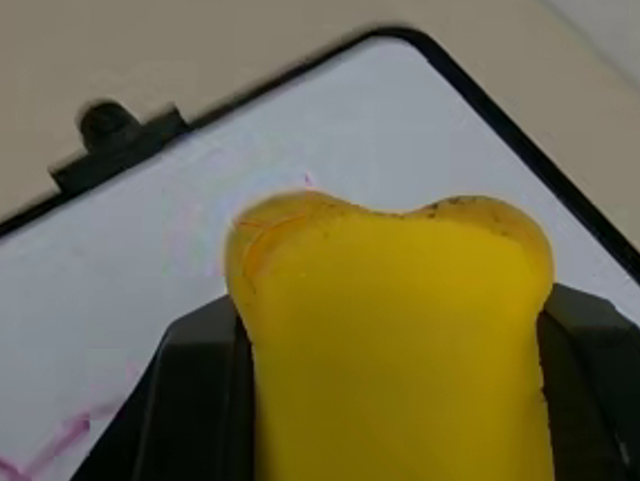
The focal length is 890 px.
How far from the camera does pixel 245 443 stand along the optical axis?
0.251ft

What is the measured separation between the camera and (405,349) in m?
0.08

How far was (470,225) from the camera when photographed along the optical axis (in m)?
0.09

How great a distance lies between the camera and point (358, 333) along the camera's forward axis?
0.271 ft

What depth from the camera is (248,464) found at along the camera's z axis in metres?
0.07

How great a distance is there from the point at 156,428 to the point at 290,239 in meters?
0.02

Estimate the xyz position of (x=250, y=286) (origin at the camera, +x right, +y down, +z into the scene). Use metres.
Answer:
(-0.007, 0.004, 0.085)

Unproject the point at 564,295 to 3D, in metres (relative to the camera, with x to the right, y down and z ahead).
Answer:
(0.026, 0.006, 0.093)

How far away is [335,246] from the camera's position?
86 millimetres

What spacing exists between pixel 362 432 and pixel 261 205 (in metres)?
0.03

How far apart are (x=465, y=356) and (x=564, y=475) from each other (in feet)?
0.04

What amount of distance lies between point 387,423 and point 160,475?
2.1cm

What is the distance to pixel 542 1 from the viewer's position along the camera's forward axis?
68.1 cm

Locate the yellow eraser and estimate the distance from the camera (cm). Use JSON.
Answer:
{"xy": [407, 446], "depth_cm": 7.8}

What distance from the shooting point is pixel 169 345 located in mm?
84
